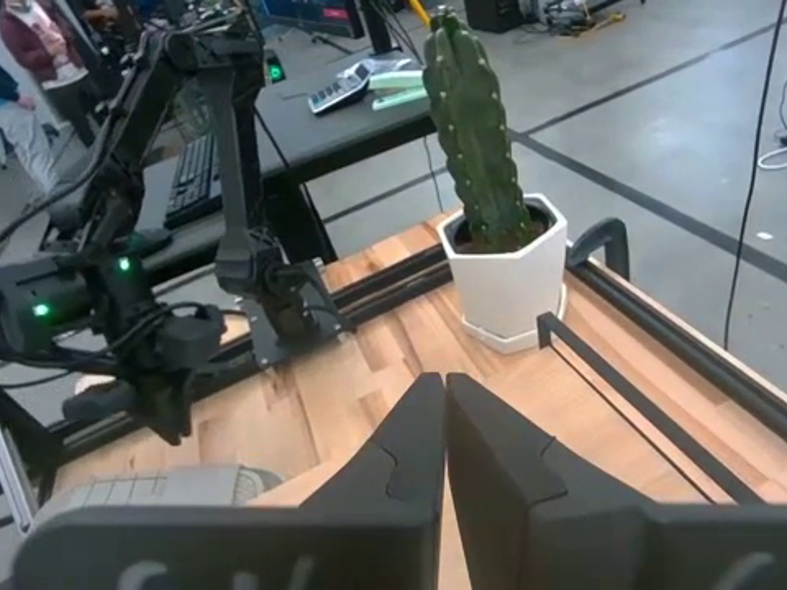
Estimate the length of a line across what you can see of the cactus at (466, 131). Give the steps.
Real size ≈ 6.6 cm
Edges: (439, 139), (506, 121)
Size in the image = √((506 − 439)² + (139 − 121)²) = 69 px
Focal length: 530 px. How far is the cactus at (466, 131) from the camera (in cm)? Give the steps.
Distance = focal length × real size ÷ size in the image = 530 × 6.6 ÷ 69 = 50.7 cm
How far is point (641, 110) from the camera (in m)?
2.936
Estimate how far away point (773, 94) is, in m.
2.677
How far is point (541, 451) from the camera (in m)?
0.071
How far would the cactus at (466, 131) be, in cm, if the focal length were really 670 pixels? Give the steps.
Distance = focal length × real size ÷ size in the image = 670 × 6.6 ÷ 69 = 64.1 cm
